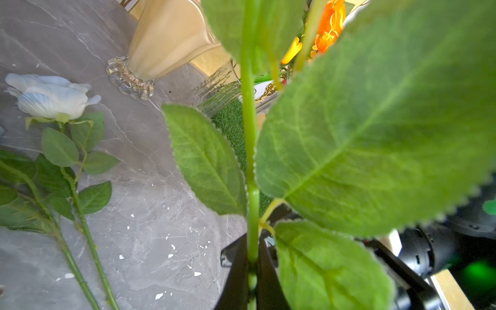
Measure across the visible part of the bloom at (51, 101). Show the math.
Physical size ≈ 4.9 cm
Edges: (50, 118), (54, 76)
Size in pixels = √((54 - 50)² + (118 - 76)²) = 42 px
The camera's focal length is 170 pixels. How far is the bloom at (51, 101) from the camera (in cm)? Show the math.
Distance from the camera = focal length · physical size / size in pixels = 170 · 4.9 / 42 = 19.8 cm
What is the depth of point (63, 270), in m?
0.206
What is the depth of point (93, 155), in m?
0.265
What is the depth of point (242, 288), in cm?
6.4
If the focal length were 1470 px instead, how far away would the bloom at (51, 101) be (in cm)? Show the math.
Distance from the camera = focal length · physical size / size in pixels = 1470 · 4.9 / 42 = 171.5 cm
